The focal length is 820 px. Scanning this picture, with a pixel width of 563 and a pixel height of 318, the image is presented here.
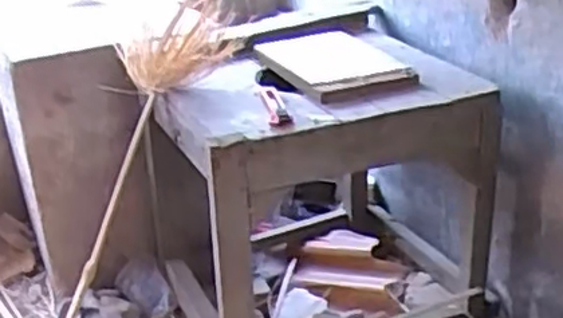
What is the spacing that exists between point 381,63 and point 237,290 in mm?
477

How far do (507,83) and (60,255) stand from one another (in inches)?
34.91

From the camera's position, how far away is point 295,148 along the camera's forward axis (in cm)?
114.8

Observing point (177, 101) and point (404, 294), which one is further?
point (404, 294)

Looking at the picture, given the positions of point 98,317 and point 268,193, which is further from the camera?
point 98,317

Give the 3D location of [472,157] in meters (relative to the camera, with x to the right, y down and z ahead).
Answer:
(0.288, -0.002, 1.251)

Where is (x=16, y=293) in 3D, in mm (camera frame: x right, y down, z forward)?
(-557, 282, 1695)

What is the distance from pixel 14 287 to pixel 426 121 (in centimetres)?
99.0

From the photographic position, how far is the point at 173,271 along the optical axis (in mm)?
1568

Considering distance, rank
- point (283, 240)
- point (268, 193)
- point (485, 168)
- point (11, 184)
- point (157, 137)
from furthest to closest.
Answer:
1. point (11, 184)
2. point (283, 240)
3. point (157, 137)
4. point (485, 168)
5. point (268, 193)

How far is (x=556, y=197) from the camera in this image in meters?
1.236

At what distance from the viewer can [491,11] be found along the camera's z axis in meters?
1.312

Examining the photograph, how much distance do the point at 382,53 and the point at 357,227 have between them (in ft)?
1.470

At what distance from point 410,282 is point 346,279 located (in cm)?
12.4

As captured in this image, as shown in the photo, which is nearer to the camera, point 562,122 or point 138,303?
point 562,122

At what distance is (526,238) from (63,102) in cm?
85.3

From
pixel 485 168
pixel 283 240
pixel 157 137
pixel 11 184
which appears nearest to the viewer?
pixel 485 168

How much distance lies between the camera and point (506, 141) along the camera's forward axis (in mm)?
1297

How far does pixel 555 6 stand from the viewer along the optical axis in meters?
1.129

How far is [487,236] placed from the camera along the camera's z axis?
1.372m

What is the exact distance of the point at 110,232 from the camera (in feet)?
5.329

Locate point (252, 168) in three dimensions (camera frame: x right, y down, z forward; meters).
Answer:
(-0.040, 0.013, 1.127)

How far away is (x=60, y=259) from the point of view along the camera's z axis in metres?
1.577
